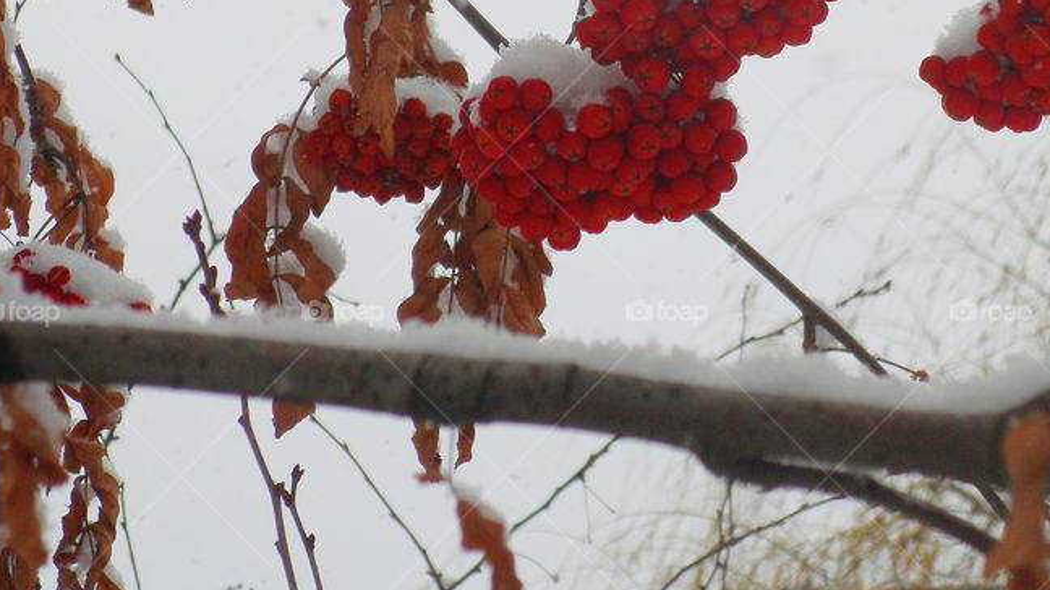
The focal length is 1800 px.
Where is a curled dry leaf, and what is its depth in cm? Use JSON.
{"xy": [281, 247], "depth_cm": 64.1}
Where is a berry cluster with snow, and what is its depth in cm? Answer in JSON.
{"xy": [642, 83], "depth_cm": 56.1}
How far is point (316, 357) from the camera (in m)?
0.388
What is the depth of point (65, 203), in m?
0.758
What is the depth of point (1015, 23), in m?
0.590
